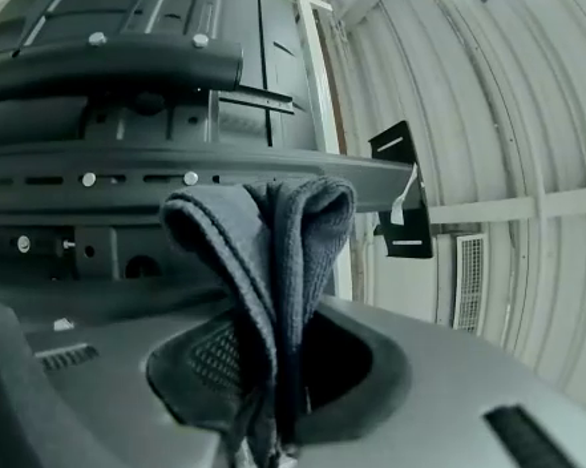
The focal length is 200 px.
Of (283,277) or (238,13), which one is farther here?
(238,13)

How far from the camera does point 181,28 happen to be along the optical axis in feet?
0.46

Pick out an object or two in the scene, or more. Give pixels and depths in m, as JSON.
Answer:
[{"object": "folded cloth", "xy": [266, 239], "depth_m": 0.083}, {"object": "stand bar", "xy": [118, 181], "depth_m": 0.127}]

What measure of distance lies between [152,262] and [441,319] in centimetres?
136.5

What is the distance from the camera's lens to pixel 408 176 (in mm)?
284

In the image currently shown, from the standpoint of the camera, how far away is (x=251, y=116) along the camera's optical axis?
10.96 inches

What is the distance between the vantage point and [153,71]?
0.355 feet

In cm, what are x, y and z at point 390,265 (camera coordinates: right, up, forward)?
(63.6, -21.8, 128.0)

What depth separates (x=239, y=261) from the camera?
0.236 feet

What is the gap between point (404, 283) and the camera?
1.19 meters

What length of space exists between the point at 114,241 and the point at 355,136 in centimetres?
169.2

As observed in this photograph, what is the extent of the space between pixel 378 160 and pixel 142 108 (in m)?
0.29

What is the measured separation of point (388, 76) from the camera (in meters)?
1.30

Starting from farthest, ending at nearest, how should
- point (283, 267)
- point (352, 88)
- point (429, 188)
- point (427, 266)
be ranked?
point (352, 88) → point (429, 188) → point (427, 266) → point (283, 267)

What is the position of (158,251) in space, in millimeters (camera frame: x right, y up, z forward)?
(-109, -18, 147)

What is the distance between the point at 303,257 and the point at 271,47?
45.4cm

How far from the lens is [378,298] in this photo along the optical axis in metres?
1.37
